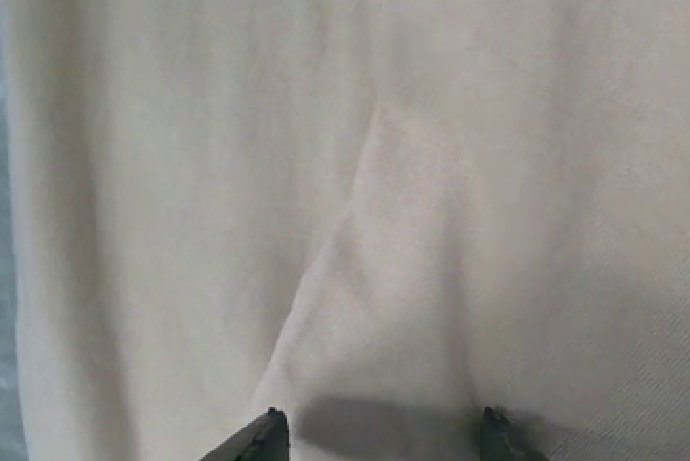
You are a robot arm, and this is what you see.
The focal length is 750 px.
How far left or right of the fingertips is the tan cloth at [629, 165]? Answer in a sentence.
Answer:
The horizontal offset in the image from the tool tip to the tan cloth at [629, 165] is 42 mm to the right.
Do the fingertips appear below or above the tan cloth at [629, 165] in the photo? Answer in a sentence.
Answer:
The fingertips appear below the tan cloth at [629, 165] in the photo.
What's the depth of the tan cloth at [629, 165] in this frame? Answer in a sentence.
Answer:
From the lens, the tan cloth at [629, 165] is about 126 mm away.
